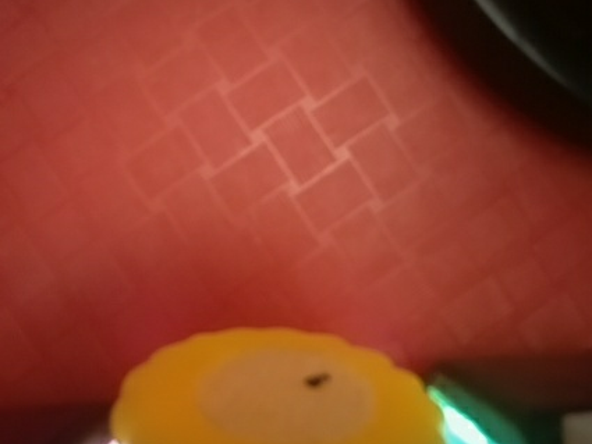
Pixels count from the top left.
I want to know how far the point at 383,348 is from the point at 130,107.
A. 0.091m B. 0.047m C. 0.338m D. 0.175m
B
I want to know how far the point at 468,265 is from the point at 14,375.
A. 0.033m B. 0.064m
B
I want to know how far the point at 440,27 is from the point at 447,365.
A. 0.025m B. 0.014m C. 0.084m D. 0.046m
D
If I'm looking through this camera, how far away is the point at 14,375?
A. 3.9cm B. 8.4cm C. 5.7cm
C
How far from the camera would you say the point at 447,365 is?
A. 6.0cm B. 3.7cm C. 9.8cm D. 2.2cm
A
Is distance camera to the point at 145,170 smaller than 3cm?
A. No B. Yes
A
